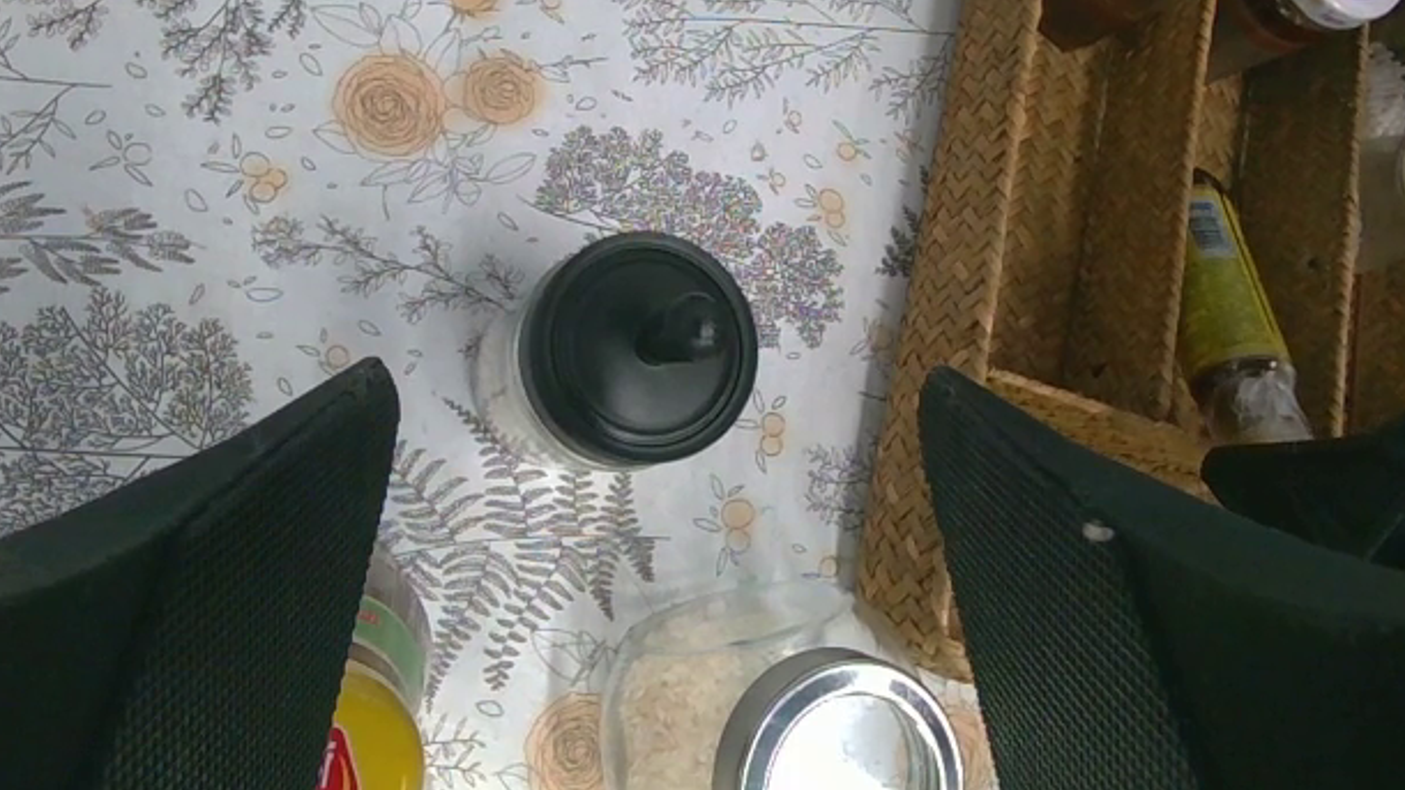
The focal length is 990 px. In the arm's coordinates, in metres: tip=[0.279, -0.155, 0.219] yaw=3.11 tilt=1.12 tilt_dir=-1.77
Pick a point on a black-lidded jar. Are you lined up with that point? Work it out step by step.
Black-lidded jar: pixel (618, 360)
Spot straight below the gripper: (467, 437)
Offset right in the picture ≈ 0.022 m
Offset up in the picture ≈ 0.015 m
Picture right, in the arm's axes = (cos(yaw), sin(yaw)) = (cos(3.11), sin(3.11)) = (-1.000, 0.032)
Picture up, in the arm's axes = (-sin(yaw), cos(yaw)) = (-0.032, -1.000)
Move = offset right × picture right + offset up × picture up = 0.022 × (-1.000, 0.032) + 0.015 × (-0.032, -1.000) = (-0.022, -0.014) m
New position = tip + move = (0.279, -0.155) + (-0.022, -0.014) = (0.257, -0.169) m
Length of the move = √((-0.022)² + (-0.014)²) = 0.026 m
Lined up (within 0.02 m)? 0.026 ≥ 0.02, so no
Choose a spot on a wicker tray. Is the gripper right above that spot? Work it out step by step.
Wicker tray: pixel (1081, 130)
Spot straight below the gripper: (467, 437)
Offset right in the picture ≈ 0.276 m
Offset up in the picture ≈ 0.144 m
Picture right, in the arm's axes = (cos(yaw), sin(yaw)) = (cos(3.11), sin(3.11)) = (-1.000, 0.032)
Picture up, in the arm's axes = (-sin(yaw), cos(yaw)) = (-0.032, -1.000)
Move = offset right × picture right + offset up × picture up = 0.276 × (-1.000, 0.032) + 0.144 × (-0.032, -1.000) = (-0.281, -0.135) m
New position = tip + move = (0.279, -0.155) + (-0.281, -0.135) = (-0.002, -0.290) m
Length of the move = √((-0.281)² + (-0.135)²) = 0.312 m
Lined up (within 0.02 m)? 0.312 ≥ 0.02, so no
